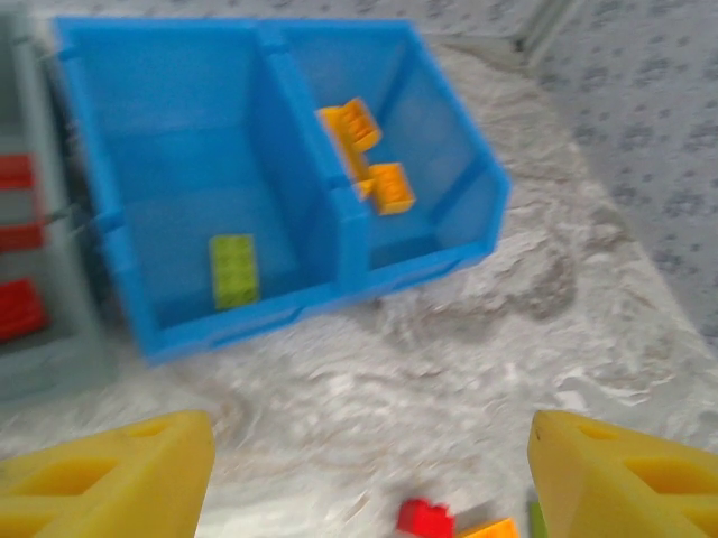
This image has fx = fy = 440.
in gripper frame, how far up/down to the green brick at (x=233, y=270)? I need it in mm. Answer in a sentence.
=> For the arm to point straight at the green brick at (x=233, y=270), its up/down shift in the gripper frame is 82 mm down.
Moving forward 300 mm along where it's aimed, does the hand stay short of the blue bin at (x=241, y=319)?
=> no
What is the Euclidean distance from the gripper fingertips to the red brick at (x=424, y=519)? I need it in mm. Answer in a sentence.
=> The red brick at (x=424, y=519) is 261 mm away.
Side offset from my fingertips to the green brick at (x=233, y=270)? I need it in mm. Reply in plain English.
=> 109 mm left to line up with the green brick at (x=233, y=270).
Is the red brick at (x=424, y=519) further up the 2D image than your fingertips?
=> No.
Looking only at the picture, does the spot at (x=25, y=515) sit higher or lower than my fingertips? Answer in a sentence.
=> The spot at (x=25, y=515) is lower in the picture.
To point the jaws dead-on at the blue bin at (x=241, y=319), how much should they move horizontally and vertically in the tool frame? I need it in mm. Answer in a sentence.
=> The in-plane displacement from the gripper axis to the blue bin at (x=241, y=319) amounts to 88 mm left and 91 mm down.
